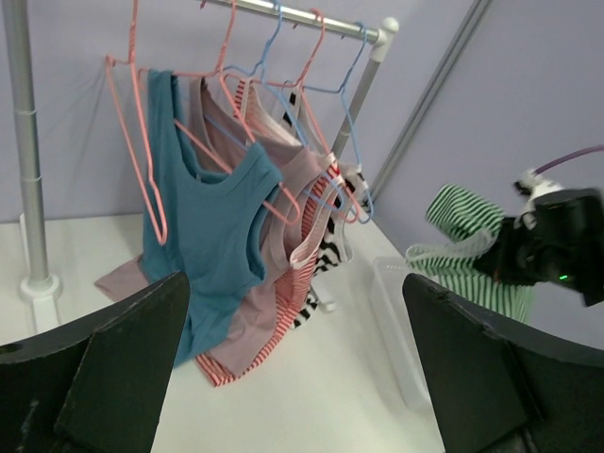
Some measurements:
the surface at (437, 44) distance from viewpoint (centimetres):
92
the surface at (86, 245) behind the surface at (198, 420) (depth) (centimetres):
17
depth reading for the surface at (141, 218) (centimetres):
85
